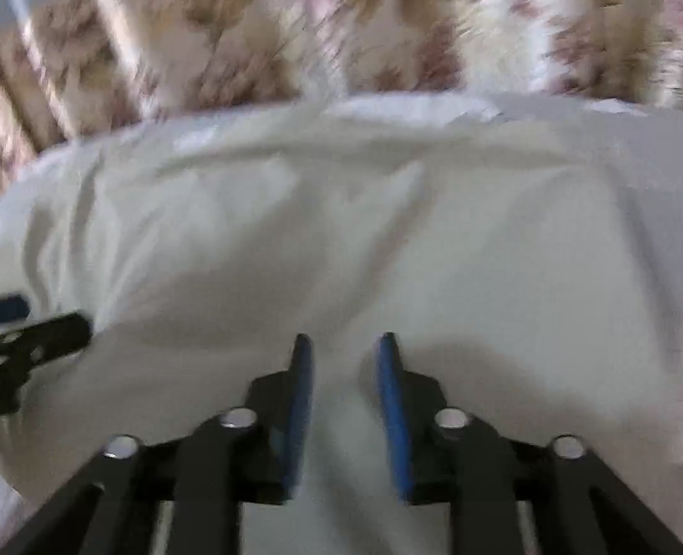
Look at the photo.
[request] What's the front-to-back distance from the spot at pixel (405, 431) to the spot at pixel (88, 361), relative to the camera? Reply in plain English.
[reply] That's about 75 millimetres.
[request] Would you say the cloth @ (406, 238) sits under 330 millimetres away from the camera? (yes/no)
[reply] yes
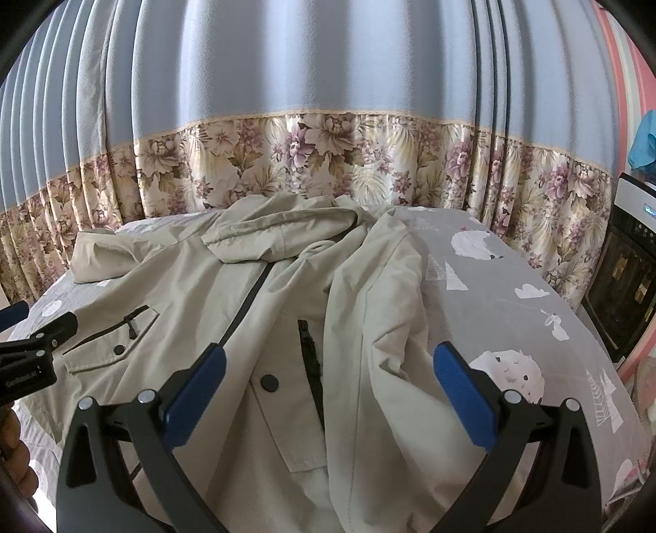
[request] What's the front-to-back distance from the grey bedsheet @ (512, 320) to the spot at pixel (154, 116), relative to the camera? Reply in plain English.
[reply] That's about 248 millimetres.
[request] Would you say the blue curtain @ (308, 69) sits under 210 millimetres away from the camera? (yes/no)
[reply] no
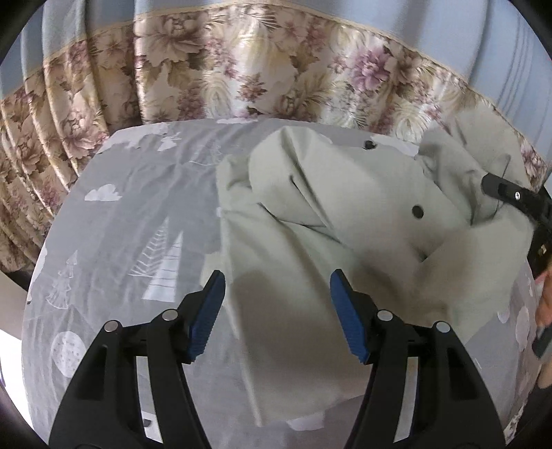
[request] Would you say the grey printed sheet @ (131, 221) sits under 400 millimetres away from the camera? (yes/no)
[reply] yes
